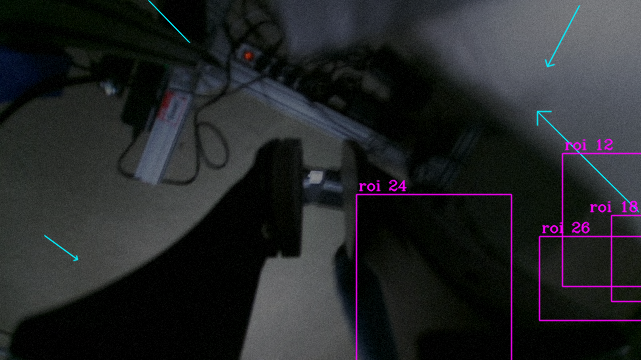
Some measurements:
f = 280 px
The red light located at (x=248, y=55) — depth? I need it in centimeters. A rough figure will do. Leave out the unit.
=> 67
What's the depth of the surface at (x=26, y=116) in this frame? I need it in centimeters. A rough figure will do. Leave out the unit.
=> 75
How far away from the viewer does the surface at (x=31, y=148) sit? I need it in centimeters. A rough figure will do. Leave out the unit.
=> 78
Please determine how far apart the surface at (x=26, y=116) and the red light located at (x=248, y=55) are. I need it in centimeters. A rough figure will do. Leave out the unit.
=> 67
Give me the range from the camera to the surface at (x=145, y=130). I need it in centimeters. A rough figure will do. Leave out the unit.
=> 74
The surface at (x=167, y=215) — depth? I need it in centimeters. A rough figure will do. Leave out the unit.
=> 88
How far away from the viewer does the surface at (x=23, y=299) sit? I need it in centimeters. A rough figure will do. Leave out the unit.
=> 90
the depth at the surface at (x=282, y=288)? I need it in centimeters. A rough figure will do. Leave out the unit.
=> 101
